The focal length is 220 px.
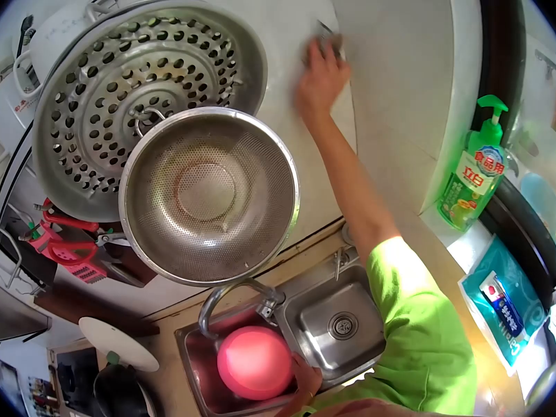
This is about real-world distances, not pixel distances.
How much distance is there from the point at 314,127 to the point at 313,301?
0.63m

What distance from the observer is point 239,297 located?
0.64 m

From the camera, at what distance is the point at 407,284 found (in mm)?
189

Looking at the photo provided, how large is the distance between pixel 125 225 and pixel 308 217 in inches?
19.03

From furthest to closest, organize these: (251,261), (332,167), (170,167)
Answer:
(332,167) → (251,261) → (170,167)

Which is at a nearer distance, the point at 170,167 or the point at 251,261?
the point at 170,167

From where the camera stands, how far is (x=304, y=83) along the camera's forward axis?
0.934 ft

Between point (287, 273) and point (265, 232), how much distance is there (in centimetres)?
41.7

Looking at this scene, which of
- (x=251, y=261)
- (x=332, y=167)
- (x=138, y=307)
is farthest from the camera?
(x=138, y=307)

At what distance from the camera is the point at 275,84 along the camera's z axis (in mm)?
316

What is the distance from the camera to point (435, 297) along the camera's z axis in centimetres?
16.1

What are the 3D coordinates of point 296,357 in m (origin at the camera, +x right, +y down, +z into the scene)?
(0.055, 0.429, 0.507)

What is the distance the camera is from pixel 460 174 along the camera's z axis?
0.25 meters

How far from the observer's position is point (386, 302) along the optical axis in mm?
206

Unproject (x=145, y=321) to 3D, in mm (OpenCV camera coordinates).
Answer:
(-462, 405, 572)

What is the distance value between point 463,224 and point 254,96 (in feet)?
1.39

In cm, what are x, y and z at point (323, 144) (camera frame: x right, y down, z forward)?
(7.0, -9.8, 31.5)

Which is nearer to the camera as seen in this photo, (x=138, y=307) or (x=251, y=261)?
(x=251, y=261)

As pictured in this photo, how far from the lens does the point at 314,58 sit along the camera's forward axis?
0.26 meters

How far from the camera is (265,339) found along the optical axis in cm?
66.5

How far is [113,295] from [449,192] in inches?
35.96

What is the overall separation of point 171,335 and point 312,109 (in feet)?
2.64
